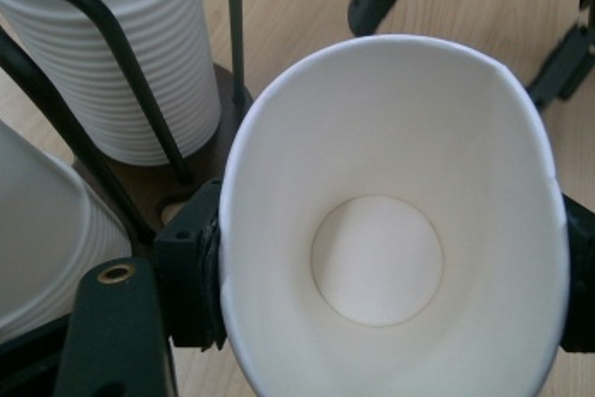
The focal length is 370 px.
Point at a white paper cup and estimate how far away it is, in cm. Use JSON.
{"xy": [392, 222], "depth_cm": 15.1}
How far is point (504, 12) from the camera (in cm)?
34.5
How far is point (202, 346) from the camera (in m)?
0.073
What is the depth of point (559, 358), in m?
0.202
